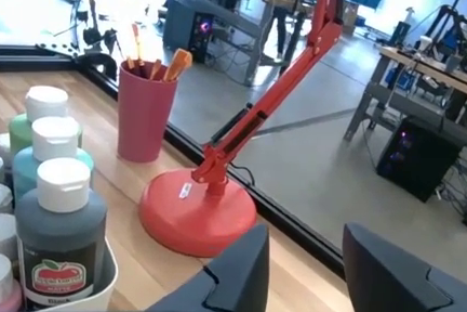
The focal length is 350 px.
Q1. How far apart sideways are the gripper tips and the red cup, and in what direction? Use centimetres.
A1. 19 cm to the left

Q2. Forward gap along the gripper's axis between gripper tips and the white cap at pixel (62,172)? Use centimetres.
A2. 10 cm

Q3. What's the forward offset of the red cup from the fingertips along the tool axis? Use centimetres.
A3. 37 cm

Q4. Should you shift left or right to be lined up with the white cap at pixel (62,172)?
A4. left

